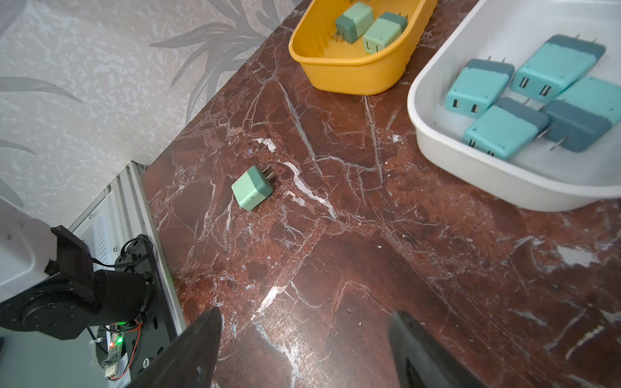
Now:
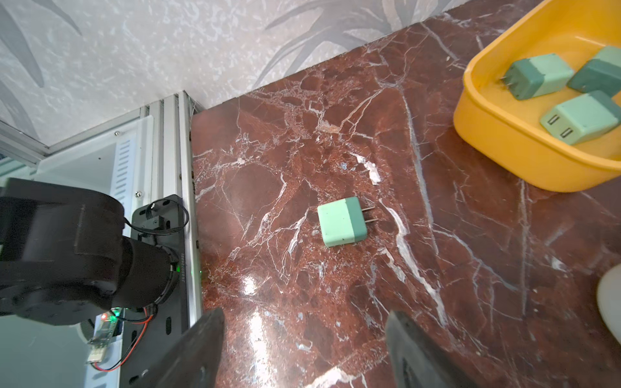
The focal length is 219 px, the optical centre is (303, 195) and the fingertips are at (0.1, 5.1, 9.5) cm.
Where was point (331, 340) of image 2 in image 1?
[266, 271]
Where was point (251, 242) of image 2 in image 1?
[201, 237]
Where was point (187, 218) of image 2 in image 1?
[151, 246]
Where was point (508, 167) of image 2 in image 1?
[348, 91]
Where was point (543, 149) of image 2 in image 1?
[359, 68]
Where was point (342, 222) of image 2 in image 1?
[247, 187]
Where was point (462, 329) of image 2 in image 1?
[347, 214]
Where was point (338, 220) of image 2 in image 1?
[245, 187]
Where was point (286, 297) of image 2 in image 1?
[231, 261]
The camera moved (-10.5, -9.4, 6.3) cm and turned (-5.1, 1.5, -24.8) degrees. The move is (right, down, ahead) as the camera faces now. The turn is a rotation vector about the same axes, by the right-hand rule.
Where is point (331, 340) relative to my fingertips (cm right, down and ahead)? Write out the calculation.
In image 1: (266, 271)
Lens distortion: small
Without the rotation = (266, 271) rotated by (5.1, -1.5, 24.8) degrees = (237, 228)
Shift in y = 228 − 340 = -112 px
Pixels from centre = 228 − 195 = 33 px
Depth = (focal length × move down − pixels from centre × move ahead) ÷ shift = (219 × (-9.4) − 33 × 6.3) ÷ (-112) = (-2058.6 − 207.9) ÷ (-112) = -2266.5 ÷ (-112) = 20.2 cm
Right of the camera ≈ 2.6 cm
Down from the camera ≈ 12.5 cm
Offset = (right, down, depth) − fingertips = (2.6, 12.5, 20.2) − (0.1, 5.1, 9.5) = (2.5, 7.4, 10.7) cm
Would the fingertips close on that exact spot? no
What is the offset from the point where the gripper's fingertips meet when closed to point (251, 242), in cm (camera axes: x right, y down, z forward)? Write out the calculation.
In image 1: (201, 237)
Lens distortion: small
Without the rotation = (201, 237) rotated by (5.1, -1.5, 24.8) degrees = (190, 170)
Shift in y = 170 − 242 = -72 px
Pixels from centre = 170 − 195 = -25 px
Depth = (focal length × move down − pixels from centre × move ahead) ÷ shift = (219 × (-9.4) − (-25) × 6.3) ÷ (-72) = (-2058.6 − (-157.5)) ÷ (-72) = -1901.1 ÷ (-72) = 26.4 cm
Right of the camera ≈ -6.2 cm
Down from the camera ≈ 5.3 cm
Offset = (right, down, depth) − fingertips = (-6.2, 5.3, 26.4) − (0.1, 5.1, 9.5) = (-6.3, 0.2, 16.9) cm
Would the fingertips close on that exact spot? no
